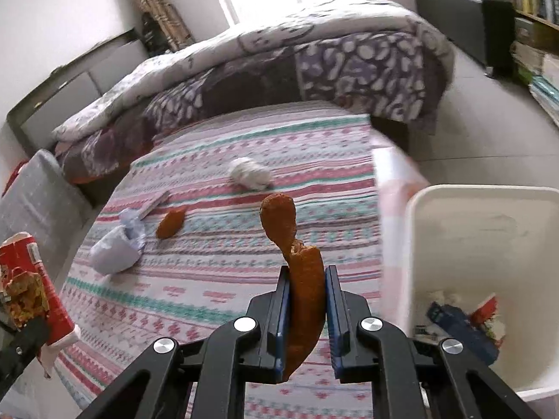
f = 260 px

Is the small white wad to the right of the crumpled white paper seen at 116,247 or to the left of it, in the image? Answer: Right
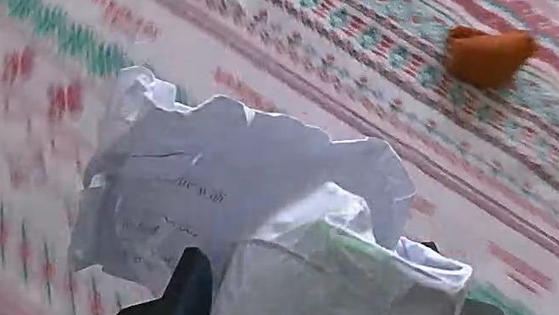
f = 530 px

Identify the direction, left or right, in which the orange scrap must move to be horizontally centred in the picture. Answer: Left
